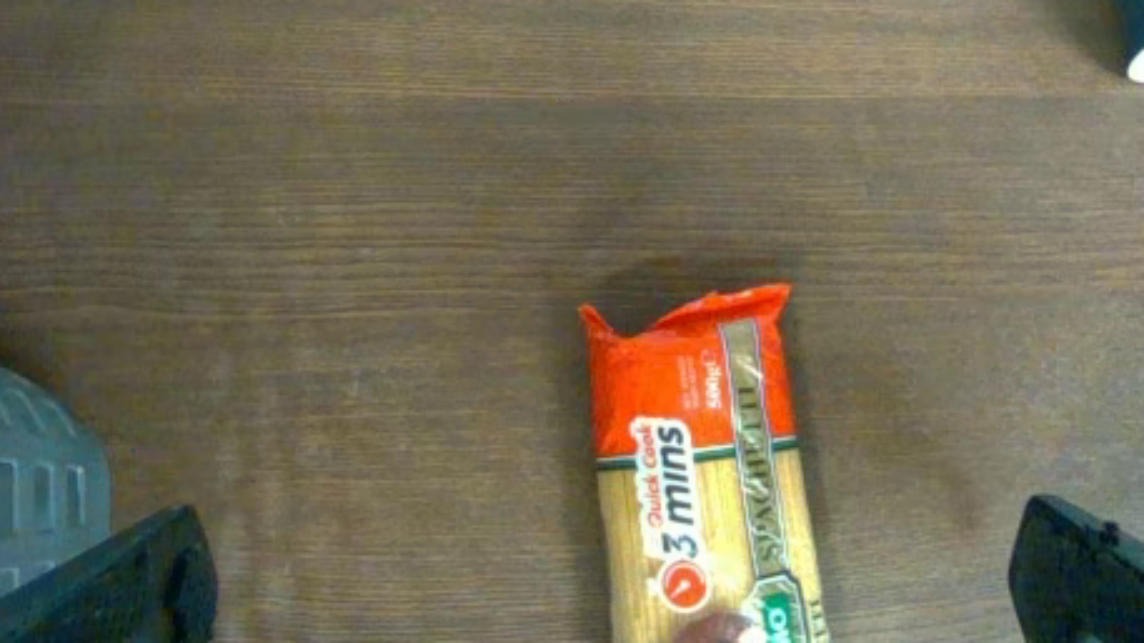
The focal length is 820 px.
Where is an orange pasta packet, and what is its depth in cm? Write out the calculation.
Location: (719, 621)
Edge pixels: (604, 517), (801, 496)
Span in pixels = √((801 - 604)² + (517 - 496)²) = 198 px
Real span ≈ 8.1 cm
Depth = focal length · real span / span in pixels = 820 · 8.1 / 198 = 33.5 cm
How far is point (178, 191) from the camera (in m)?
0.375
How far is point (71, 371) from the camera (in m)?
0.352
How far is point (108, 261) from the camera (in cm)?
36.5
